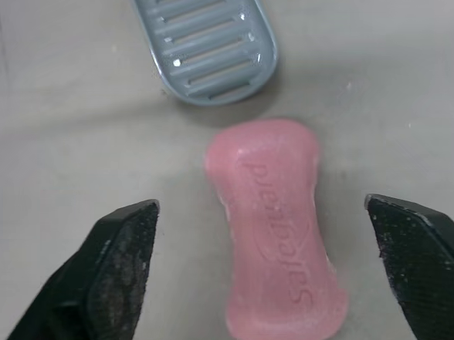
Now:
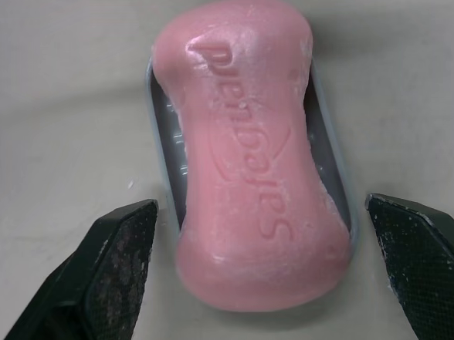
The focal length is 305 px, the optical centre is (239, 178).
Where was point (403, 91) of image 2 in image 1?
out of view
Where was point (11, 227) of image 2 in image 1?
[16, 83]
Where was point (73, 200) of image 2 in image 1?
[67, 60]
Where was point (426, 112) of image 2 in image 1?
out of view
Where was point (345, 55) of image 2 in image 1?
out of view
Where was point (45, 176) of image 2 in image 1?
[43, 45]
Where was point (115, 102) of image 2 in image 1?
out of view
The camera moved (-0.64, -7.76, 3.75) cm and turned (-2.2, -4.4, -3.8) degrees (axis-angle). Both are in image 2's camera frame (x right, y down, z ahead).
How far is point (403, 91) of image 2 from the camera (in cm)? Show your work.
Same point in image 1: out of view, so can't triangulate
Depth ≈ 11.1 cm
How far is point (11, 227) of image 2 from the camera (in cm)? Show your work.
Same point in image 1: (16, 83)
Lens distortion: small
Without the rotation = (16, 83) rotated by (2.2, 4.4, 3.8) degrees = (54, 62)
Parallax in y = 62 - 227 = -165 px
Pixels from centre = 62 - 178 = -116 px
Depth = (focal length × move down - pixels from centre × move ahead) / parallax = (305 × (-7.76) - (-116) × 3.75) / (-165) = (-2366.8 - (-435)) / (-165) = -1931.8 / (-165) = 11.7 cm
